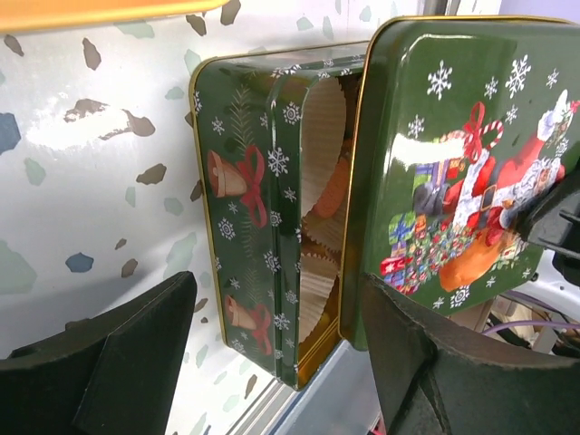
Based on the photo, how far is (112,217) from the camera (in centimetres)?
13.2

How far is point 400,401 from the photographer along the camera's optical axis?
0.313 feet

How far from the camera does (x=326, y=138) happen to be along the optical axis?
0.190m

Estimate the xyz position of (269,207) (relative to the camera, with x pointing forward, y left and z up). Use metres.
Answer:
(0.141, 0.010, 0.005)

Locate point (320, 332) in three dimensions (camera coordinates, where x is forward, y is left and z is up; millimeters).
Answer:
(237, -16, -75)

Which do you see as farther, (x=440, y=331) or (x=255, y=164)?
(x=255, y=164)

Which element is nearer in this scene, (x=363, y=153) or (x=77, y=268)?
(x=77, y=268)

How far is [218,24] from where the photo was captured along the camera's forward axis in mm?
144

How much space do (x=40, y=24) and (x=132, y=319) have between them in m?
0.078

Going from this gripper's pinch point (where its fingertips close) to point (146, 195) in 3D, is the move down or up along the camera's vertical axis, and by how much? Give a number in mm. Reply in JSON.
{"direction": "up", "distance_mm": 34}

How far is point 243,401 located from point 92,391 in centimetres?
21.6

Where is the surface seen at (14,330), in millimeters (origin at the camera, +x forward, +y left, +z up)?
(115, 93, -36)

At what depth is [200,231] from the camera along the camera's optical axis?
17.2cm

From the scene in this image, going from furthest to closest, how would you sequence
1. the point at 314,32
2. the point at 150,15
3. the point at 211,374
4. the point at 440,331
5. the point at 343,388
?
1. the point at 343,388
2. the point at 211,374
3. the point at 314,32
4. the point at 150,15
5. the point at 440,331

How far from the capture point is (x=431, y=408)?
0.074 meters

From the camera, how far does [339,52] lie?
17.2cm

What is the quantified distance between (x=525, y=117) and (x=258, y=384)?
0.823 feet

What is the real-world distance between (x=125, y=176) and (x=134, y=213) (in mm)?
16

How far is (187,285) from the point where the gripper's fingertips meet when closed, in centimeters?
3.6

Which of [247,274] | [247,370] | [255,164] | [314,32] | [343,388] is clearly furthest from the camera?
[343,388]

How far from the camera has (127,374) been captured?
87 millimetres

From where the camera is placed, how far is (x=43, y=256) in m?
0.116

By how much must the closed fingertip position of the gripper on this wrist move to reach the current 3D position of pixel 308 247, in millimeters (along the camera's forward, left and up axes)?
(69, -16, 8)

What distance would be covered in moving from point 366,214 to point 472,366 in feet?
0.330

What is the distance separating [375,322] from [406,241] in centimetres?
6.0

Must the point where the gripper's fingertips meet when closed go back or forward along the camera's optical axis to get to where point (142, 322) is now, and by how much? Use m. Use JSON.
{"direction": "back", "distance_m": 0.053}

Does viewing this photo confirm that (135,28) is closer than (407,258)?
Yes
